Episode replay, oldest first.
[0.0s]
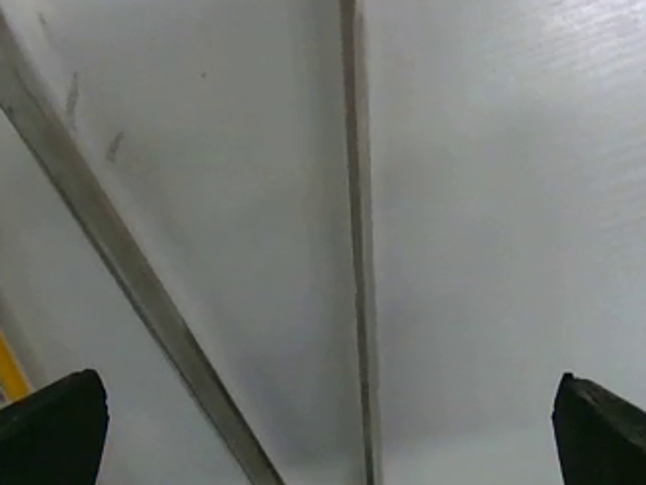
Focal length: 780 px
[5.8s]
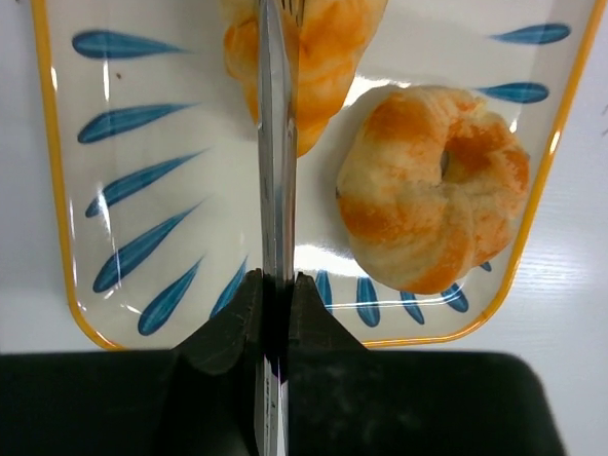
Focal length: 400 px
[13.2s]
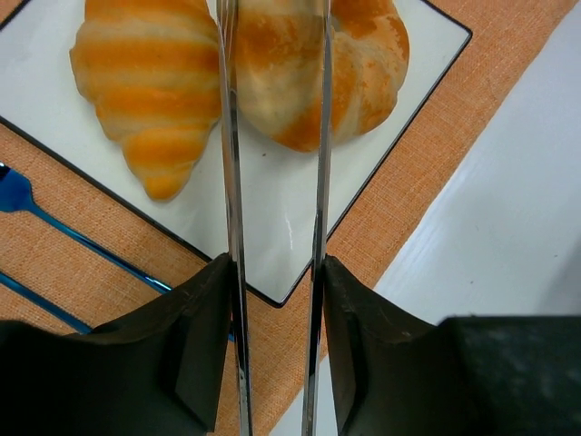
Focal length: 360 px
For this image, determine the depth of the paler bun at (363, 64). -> Estimated at 17.9 cm.
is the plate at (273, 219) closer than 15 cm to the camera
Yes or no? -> no
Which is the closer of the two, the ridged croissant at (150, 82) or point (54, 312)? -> The ridged croissant at (150, 82) is closer to the camera.
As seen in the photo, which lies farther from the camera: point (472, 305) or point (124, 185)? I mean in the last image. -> My answer is point (472, 305).
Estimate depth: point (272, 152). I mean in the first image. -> The camera is 22.7 cm from point (272, 152).
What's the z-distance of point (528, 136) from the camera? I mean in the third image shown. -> Roughly 27.3 cm.
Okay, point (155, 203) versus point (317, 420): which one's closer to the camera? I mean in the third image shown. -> Going with point (155, 203).
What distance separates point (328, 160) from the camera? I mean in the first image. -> Roughly 22.5 cm.
